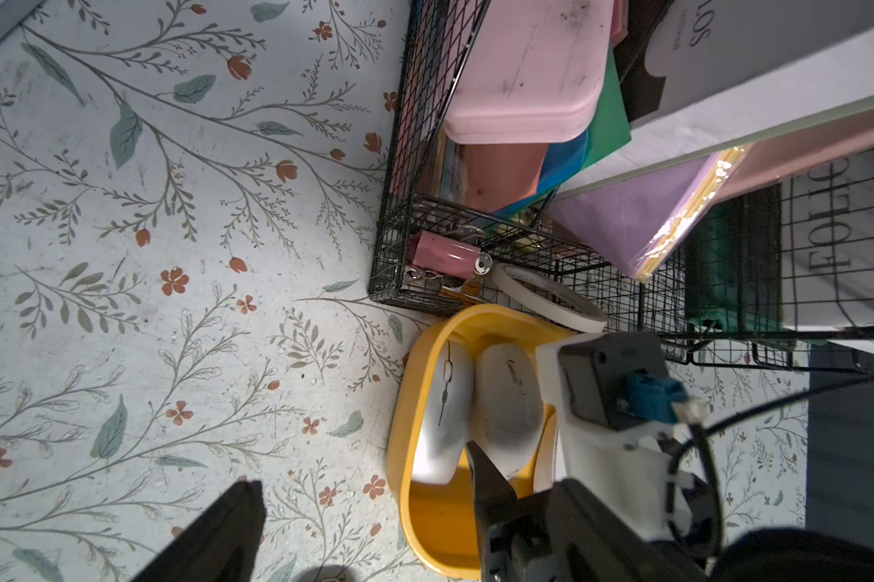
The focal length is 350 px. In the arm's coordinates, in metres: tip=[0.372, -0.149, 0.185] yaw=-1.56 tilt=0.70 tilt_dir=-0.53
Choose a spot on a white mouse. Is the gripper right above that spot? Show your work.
White mouse: pixel (444, 433)
Going straight down, the gripper lands at: (308, 401)
Gap right in the image ≈ 0.094 m
Gap up in the image ≈ -0.024 m
Image right, in the arm's axes = (cos(yaw), sin(yaw)) = (cos(-1.56), sin(-1.56)) = (0.011, -1.000)
Image up, in the arm's axes = (-sin(yaw), cos(yaw)) = (1.000, 0.011)
Move = gap right · image right + gap up · image up = 0.094 · (0.011, -1.000) + (-0.024) · (1.000, 0.011) = (-0.023, -0.094) m
Target = tip + move = (0.372, -0.149) + (-0.023, -0.094) = (0.349, -0.243) m
Length of the move = √((-0.023)² + (-0.094)²) = 0.097 m
Lined up (within 0.02 m)? 0.097 ≥ 0.02, so no
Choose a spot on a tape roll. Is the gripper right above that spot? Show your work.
Tape roll: pixel (584, 317)
Going straight down, the gripper lands at: (308, 401)
Gap right in the image ≈ 0.174 m
Gap up in the image ≈ 0.054 m
Image right, in the arm's axes = (cos(yaw), sin(yaw)) = (cos(-1.56), sin(-1.56)) = (0.011, -1.000)
Image up, in the arm's axes = (-sin(yaw), cos(yaw)) = (1.000, 0.011)
Move = gap right · image right + gap up · image up = 0.174 · (0.011, -1.000) + 0.054 · (1.000, 0.011) = (0.056, -0.173) m
Target = tip + move = (0.372, -0.149) + (0.056, -0.173) = (0.428, -0.322) m
Length of the move = √(0.056² + (-0.173)²) = 0.182 m
Lined up (within 0.02 m)? 0.182 ≥ 0.02, so no
